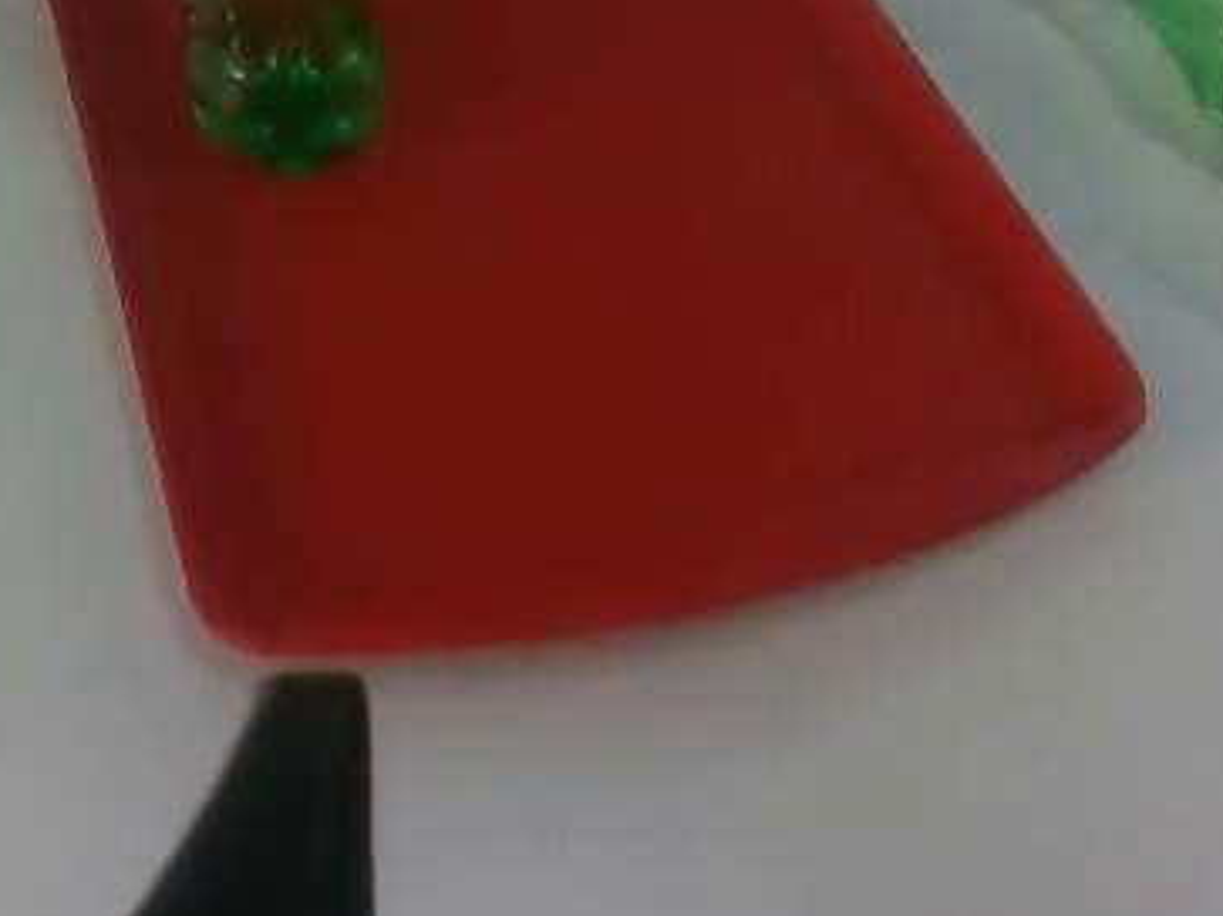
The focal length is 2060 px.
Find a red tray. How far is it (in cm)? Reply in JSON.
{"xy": [672, 318], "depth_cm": 58.9}
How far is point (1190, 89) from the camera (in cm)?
62.9
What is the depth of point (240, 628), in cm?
51.1
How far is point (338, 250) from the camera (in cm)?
61.7
